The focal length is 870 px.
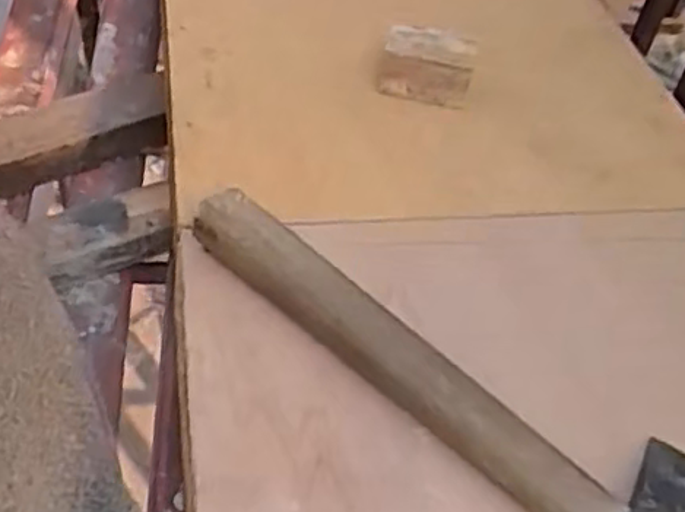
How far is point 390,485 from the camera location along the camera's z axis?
1.427 feet

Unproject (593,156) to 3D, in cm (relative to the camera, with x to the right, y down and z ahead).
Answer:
(18.5, -7.3, 66.4)

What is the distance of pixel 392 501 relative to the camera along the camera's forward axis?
430 mm

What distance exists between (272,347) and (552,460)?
16.1cm

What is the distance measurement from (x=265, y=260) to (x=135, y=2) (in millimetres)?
658

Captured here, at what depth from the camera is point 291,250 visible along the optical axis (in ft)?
1.648

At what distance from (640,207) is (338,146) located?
8.65 inches

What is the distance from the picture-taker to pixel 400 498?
1.416ft

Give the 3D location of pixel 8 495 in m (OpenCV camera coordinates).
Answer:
(-0.075, 0.054, 0.188)

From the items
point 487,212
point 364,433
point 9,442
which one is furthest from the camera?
point 487,212

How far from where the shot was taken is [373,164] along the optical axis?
0.608 metres

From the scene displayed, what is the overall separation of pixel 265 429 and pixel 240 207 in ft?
0.480

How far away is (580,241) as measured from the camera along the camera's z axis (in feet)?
1.953

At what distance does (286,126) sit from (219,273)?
14.2 cm

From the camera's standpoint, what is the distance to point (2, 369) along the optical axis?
173 millimetres

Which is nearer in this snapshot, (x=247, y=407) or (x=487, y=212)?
(x=247, y=407)

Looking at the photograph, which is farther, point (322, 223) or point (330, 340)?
point (322, 223)

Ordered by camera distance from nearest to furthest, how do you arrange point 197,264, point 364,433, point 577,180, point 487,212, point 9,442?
point 9,442, point 364,433, point 197,264, point 487,212, point 577,180

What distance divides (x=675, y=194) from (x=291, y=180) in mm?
275

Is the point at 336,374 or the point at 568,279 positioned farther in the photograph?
the point at 568,279

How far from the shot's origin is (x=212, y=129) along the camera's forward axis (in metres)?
0.636

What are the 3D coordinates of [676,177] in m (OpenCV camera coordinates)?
(0.240, -0.056, 0.650)

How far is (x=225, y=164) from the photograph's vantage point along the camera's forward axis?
606 millimetres
